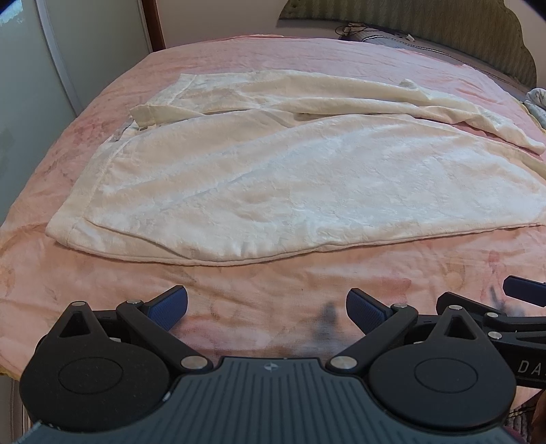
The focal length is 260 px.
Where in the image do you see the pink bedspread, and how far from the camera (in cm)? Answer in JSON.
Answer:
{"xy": [273, 283], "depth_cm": 18.1}

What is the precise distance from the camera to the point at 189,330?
0.534ft

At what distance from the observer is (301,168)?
240mm

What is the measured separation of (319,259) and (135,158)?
210 mm

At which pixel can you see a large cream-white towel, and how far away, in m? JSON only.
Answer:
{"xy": [290, 184], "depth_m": 0.227}

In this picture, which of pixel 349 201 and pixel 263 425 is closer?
pixel 263 425

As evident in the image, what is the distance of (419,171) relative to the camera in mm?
247

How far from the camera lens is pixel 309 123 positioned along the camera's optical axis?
290 millimetres

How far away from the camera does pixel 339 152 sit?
0.26m

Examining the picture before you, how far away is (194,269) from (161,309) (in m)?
0.08

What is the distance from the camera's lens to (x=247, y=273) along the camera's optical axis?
0.608ft

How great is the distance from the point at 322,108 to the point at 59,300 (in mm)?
369

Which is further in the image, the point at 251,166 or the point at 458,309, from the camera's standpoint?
the point at 251,166

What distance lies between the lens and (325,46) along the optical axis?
1.830 ft

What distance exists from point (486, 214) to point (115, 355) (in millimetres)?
329

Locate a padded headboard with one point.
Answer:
[443, 27]

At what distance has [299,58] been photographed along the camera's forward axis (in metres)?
0.49

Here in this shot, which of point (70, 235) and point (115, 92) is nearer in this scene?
point (70, 235)

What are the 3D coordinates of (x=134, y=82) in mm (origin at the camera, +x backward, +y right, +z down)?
(-440, -304, -328)

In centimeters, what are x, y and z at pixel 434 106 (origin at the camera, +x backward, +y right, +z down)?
(-32.9, 27.9, -20.8)
